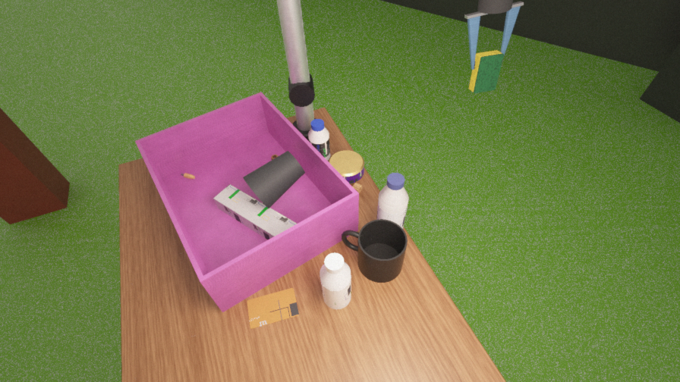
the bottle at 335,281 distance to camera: 55.4 centimeters
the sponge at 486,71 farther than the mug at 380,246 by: 12.8 centimeters
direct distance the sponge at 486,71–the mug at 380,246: 48.9 centimeters
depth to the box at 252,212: 72.2 centimeters
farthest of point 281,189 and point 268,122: Point 268,122
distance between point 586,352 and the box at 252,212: 130.5 centimeters
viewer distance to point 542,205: 169.5 centimeters
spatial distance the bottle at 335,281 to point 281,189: 23.1 centimeters
